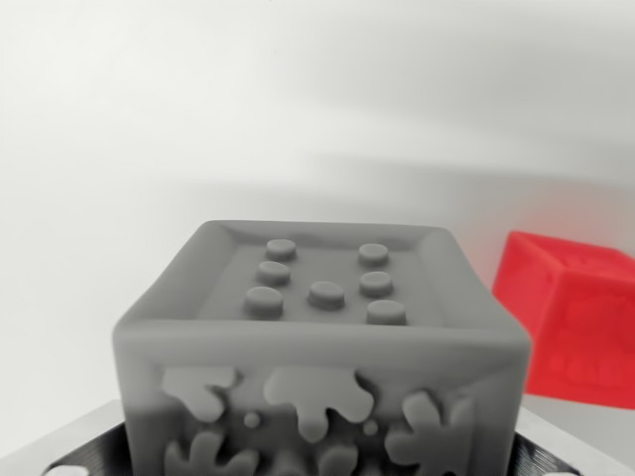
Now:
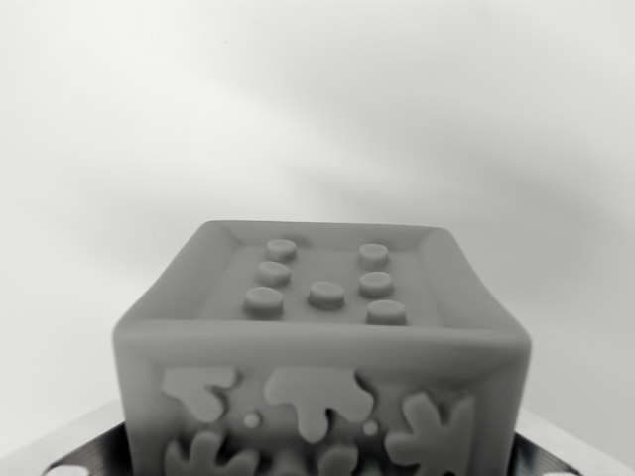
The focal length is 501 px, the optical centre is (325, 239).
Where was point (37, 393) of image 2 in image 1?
out of view
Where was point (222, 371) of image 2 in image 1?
moved
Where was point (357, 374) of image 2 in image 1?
moved
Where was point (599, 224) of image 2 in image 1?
out of view
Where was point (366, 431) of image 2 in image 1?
moved
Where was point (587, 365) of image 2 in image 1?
[42, 99]
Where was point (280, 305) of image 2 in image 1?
moved
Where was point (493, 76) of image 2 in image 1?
out of view
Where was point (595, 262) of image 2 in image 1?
out of view
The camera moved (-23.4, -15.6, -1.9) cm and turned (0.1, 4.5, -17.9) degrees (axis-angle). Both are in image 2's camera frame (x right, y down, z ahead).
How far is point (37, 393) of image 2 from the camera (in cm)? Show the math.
In image 1: out of view, so can't triangulate
Depth by eye ≈ 23.7 cm
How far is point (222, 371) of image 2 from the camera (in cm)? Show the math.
In image 1: it moved, so can't triangulate
Depth by eye ≈ 7.1 cm
